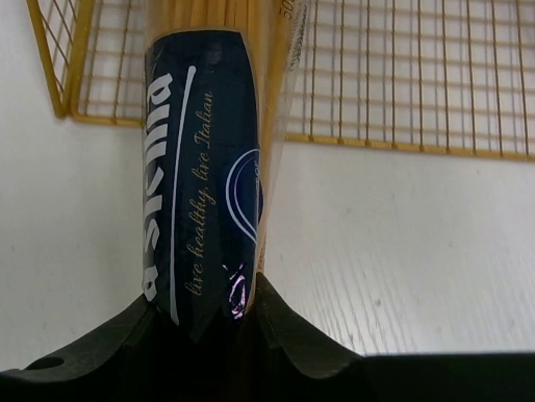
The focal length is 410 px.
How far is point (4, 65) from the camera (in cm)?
19.9
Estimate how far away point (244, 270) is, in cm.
11.3
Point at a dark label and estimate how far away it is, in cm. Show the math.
Location: (201, 125)
Endpoints: (144, 185), (258, 185)
Size in pixels = 258 − 144 = 114 px
Actual size ≈ 3.4 cm
Distance = focal length × actual size / size in pixels = 410 × 3.4 / 114 = 12.2 cm
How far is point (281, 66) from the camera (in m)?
0.150
